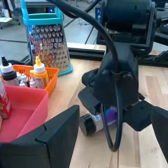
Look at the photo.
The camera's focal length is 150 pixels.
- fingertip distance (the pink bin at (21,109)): 14.5 inches.
